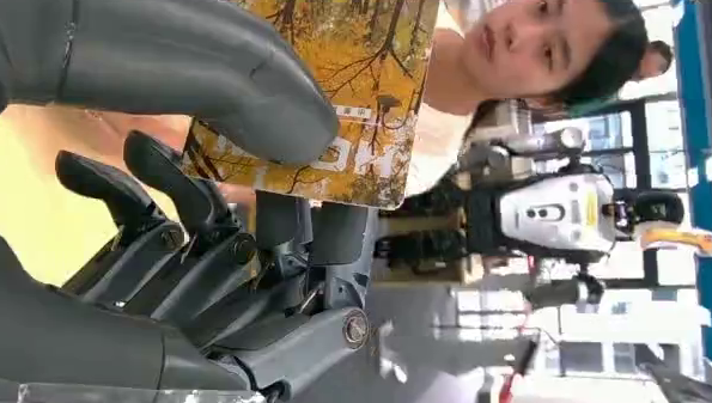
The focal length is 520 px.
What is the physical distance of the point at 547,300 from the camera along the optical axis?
6.760ft

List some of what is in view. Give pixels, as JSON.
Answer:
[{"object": "card", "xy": [353, 59]}]

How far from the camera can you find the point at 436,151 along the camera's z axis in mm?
897

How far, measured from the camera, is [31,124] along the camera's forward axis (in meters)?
0.426

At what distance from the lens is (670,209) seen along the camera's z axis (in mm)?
1921

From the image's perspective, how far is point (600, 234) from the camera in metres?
1.885

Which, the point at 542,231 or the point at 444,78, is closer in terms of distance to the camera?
the point at 444,78

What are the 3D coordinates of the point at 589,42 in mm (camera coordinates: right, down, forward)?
(320, -219, 737)

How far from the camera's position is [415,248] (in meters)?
2.282

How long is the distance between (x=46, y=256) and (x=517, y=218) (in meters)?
1.745

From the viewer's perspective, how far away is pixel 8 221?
397 mm

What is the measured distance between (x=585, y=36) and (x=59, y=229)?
696 mm

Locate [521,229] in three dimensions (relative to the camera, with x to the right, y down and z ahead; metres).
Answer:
(0.612, 0.104, 1.970)

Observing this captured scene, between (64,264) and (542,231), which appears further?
(542,231)

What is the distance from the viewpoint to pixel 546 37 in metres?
0.750

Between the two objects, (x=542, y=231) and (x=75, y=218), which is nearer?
(x=75, y=218)

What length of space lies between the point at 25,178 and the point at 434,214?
187.3 centimetres

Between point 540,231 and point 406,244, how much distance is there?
1.921 feet
